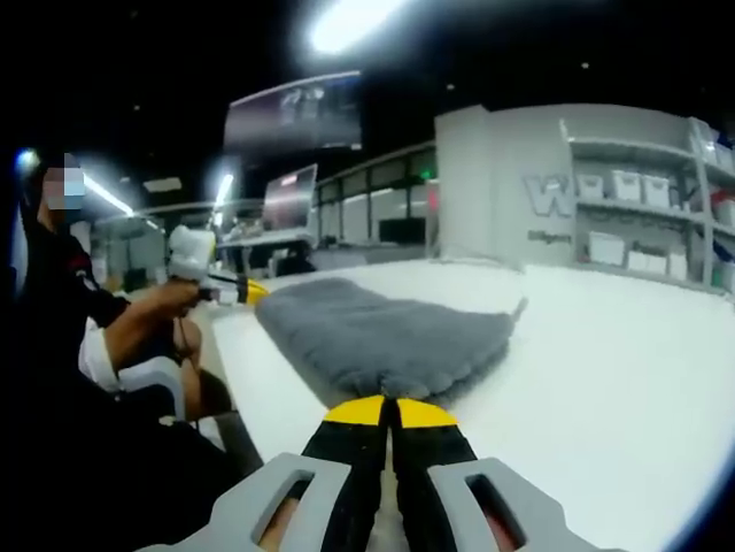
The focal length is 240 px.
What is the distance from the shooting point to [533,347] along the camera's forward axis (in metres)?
0.233

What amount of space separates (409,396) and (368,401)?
1.31 inches

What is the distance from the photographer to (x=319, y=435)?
0.074 metres

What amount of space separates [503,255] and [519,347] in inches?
106.49

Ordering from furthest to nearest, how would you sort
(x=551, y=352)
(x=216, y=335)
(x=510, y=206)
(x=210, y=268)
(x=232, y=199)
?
(x=232, y=199), (x=510, y=206), (x=210, y=268), (x=216, y=335), (x=551, y=352)

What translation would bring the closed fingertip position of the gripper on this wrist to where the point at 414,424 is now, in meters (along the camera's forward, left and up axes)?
(-0.045, 0.000, 0.002)

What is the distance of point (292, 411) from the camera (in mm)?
152

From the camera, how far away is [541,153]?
2031 millimetres

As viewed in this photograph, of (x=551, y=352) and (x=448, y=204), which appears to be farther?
(x=448, y=204)

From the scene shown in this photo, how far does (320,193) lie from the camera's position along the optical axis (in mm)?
5400

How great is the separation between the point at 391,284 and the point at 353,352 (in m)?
0.424

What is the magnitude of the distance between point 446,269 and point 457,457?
79.5 centimetres

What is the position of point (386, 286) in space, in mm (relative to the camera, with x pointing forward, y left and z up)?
(570, -7, -1)

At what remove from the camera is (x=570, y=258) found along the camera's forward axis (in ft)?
6.755

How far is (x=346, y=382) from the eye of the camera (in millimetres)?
150

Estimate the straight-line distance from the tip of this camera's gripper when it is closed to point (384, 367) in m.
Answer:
0.025

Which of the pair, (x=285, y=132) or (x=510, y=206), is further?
(x=510, y=206)

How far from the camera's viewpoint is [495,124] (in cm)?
228.7

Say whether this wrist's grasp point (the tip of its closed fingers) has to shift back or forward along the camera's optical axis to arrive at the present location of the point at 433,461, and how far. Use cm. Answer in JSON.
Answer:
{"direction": "back", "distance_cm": 6.6}

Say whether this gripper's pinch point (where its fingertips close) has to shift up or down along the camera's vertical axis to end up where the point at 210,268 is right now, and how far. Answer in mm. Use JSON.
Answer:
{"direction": "up", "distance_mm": 87}

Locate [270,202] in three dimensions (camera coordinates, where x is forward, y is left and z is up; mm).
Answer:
(921, 480, 355)

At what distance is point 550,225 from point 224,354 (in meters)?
2.875

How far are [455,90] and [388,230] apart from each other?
2267 mm

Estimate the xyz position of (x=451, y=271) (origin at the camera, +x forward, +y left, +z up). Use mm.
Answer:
(779, -224, 47)

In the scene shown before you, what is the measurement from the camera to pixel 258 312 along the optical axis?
0.341m

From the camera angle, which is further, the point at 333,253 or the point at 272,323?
the point at 333,253

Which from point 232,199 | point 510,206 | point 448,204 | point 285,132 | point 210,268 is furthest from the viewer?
point 232,199
